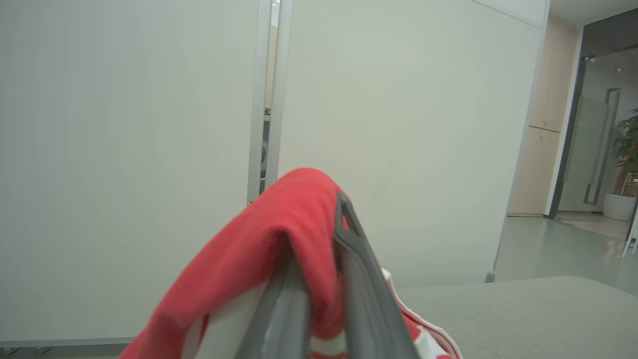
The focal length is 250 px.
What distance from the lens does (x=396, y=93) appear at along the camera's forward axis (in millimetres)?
785

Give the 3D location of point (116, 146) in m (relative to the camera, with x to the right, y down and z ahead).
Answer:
(-0.519, -0.086, 0.623)

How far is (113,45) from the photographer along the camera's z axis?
0.581 m

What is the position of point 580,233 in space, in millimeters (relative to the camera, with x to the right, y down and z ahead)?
(2762, 558, 2442)

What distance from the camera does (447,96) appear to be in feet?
2.733

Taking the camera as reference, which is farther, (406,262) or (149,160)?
(406,262)

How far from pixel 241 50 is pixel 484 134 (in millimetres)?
880

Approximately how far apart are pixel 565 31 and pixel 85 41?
422.4cm

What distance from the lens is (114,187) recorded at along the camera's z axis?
0.638m

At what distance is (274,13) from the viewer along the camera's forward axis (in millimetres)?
663

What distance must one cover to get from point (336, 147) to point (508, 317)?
0.578 meters

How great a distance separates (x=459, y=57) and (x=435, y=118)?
8.77 inches

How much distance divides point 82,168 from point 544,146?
3984mm

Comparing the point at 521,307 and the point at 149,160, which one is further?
the point at 149,160

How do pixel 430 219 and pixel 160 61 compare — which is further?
pixel 430 219

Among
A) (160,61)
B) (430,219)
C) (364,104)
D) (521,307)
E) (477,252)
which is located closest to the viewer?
(521,307)

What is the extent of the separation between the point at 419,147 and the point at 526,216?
3.105 m

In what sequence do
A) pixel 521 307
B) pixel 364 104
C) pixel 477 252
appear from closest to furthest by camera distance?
pixel 521 307 < pixel 364 104 < pixel 477 252

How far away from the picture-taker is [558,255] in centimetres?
186.4

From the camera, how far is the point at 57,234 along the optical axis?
24.39 inches

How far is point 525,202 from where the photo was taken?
2.902m

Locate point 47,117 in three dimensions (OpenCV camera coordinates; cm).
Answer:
(-66.0, -15.5, 57.1)

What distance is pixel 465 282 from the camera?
100.6 centimetres
